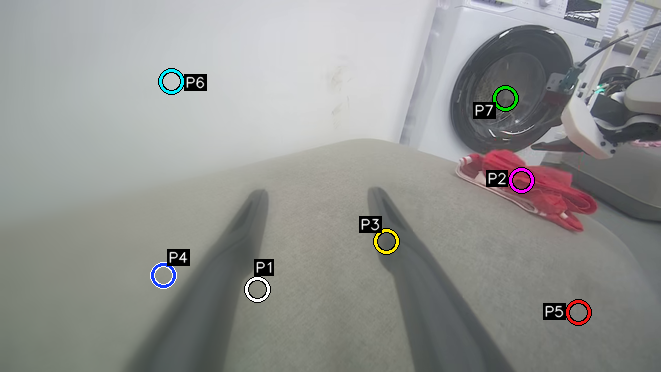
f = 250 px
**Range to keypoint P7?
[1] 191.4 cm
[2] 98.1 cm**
2

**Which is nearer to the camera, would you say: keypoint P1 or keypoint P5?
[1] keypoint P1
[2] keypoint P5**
1

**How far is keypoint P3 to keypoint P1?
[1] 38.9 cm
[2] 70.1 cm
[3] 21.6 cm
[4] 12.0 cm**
4

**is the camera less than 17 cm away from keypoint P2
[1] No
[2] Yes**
1

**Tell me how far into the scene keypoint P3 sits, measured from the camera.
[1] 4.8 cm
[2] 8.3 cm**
2

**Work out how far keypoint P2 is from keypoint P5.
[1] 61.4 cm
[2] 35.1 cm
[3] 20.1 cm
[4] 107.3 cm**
3

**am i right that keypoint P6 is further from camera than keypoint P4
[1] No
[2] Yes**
2

